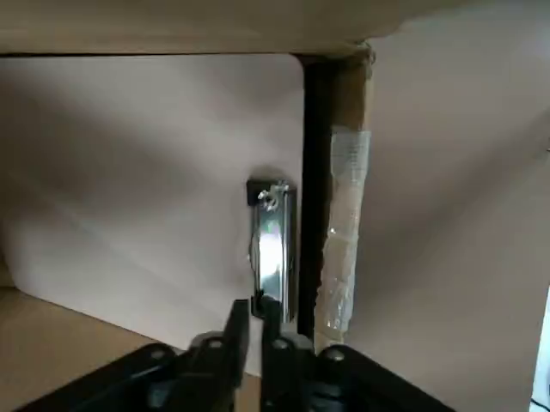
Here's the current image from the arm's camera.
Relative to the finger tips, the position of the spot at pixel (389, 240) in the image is higher.
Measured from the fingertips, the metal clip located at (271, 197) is 6.4 centimetres away.
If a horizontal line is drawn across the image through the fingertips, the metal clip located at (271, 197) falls above it.
